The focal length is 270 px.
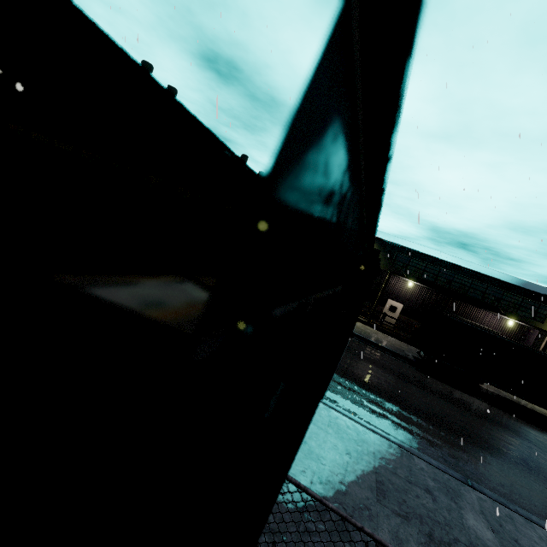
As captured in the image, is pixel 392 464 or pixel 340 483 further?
pixel 392 464

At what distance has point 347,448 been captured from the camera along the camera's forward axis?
6.54m

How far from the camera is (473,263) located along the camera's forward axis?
32344 mm

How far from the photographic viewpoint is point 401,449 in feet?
24.2

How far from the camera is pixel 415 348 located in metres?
22.5

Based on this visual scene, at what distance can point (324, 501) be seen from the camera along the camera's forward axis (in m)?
2.33

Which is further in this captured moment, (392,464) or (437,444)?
(437,444)

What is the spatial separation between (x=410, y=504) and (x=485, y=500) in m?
2.71

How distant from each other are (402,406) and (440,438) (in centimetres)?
161

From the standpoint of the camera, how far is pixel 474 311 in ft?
84.2

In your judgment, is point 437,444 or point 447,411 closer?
point 437,444

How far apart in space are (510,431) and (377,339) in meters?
8.34

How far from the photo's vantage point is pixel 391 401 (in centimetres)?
1088

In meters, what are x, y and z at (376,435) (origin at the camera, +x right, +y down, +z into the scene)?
(2.85, 4.48, 7.57)

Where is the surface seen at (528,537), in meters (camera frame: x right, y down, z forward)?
(5.57, 5.75, 5.97)

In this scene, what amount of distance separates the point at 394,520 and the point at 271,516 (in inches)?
99.3

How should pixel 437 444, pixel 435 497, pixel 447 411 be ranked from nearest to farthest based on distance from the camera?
pixel 435 497
pixel 437 444
pixel 447 411

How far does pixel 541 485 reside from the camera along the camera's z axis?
898 cm

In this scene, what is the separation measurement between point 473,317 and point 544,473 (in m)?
18.5

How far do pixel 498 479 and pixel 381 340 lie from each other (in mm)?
12041

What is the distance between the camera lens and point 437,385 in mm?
15547

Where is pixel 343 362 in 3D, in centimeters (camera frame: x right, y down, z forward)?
(334, 428, 1311)

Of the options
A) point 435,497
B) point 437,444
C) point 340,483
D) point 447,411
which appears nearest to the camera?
point 340,483
